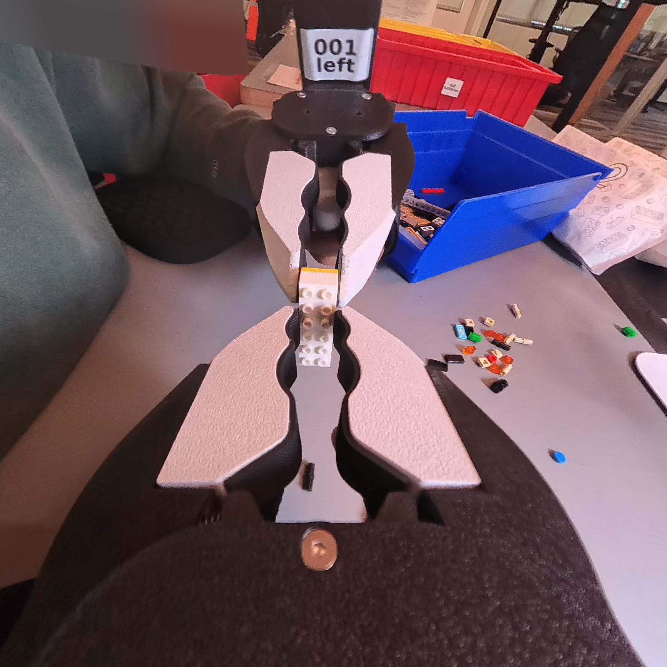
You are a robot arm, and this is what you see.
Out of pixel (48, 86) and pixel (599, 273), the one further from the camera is pixel (599, 273).
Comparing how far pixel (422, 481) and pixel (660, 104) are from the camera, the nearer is pixel (422, 481).
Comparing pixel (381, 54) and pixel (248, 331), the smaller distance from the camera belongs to pixel (248, 331).
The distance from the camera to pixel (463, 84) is 28.1 inches.
